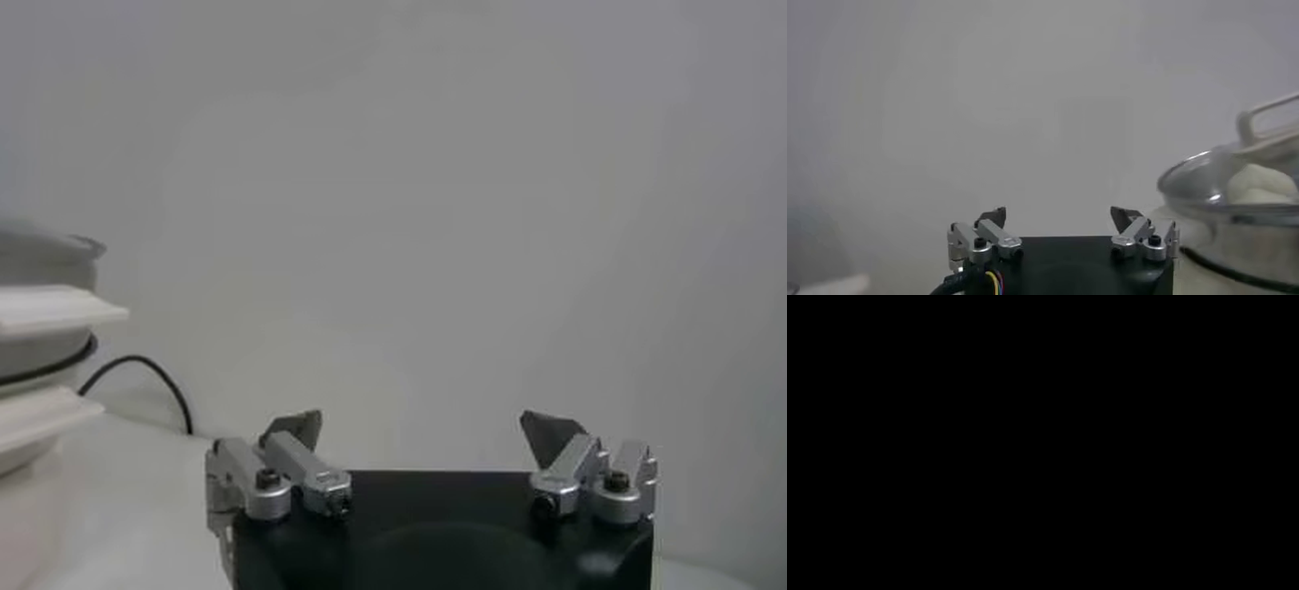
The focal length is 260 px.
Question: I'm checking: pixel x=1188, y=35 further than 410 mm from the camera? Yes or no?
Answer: yes

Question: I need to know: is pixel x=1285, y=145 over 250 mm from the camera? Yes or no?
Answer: yes

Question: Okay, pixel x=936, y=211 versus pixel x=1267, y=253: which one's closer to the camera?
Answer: pixel x=1267, y=253

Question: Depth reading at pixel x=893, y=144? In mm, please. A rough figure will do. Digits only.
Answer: 610

